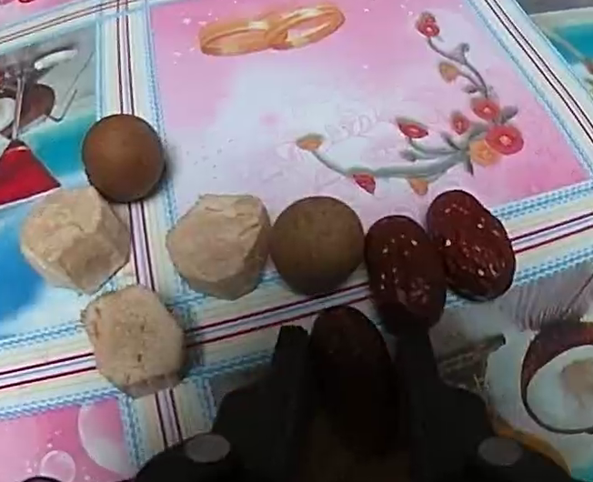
less depth (the spot at pixel (465, 385) vs the spot at pixel (308, 193)): The spot at pixel (465, 385)
the dark red date at (351, 381) depth from viewpoint: 11.6 centimeters
depth offset the spot at pixel (472, 135) relative to the spot at pixel (563, 372): 4.1 centimeters
camera distance difference the spot at pixel (451, 164) vs the spot at pixel (537, 306): 2.5 centimeters
the spot at pixel (451, 164) to the dark red date at (351, 381) straight line: 7.5 centimeters
the spot at pixel (349, 299) camera depth: 13.6 centimeters
range the spot at pixel (349, 299) to the spot at pixel (465, 385): 3.5 centimeters
